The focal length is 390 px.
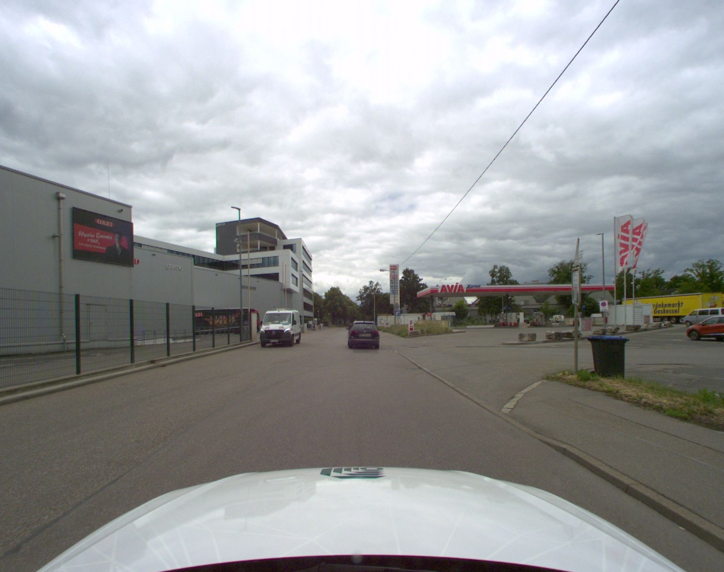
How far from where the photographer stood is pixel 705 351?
58.4 ft

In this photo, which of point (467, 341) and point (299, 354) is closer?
point (299, 354)

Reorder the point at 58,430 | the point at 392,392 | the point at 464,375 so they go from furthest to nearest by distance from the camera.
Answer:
the point at 464,375 > the point at 392,392 > the point at 58,430

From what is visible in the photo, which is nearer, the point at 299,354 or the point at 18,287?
the point at 299,354

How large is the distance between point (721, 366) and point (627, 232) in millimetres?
25931

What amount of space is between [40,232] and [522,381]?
24907 mm

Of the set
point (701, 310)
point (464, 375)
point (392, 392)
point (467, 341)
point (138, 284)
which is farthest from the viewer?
point (701, 310)

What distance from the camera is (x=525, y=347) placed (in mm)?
20306

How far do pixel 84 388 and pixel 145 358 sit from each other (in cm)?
689

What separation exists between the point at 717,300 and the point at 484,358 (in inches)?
2079

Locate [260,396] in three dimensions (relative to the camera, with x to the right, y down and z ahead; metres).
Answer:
(-2.10, 2.25, 7.66)

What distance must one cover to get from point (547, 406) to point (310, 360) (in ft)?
32.0

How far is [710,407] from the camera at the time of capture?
19.3 feet

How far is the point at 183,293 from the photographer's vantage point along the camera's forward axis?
44.8 m

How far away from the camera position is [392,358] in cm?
1638

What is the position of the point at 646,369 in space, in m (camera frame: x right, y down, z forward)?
(8.22, 2.43, 11.37)

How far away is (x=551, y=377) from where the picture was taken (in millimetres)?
9950

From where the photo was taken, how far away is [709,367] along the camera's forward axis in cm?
1186

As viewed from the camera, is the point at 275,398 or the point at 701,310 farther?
the point at 701,310

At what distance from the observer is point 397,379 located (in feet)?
34.0

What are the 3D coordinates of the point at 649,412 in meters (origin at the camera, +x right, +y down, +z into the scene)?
(4.35, 1.92, 5.90)

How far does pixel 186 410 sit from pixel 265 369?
19.3 ft

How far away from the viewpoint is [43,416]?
5.99 m
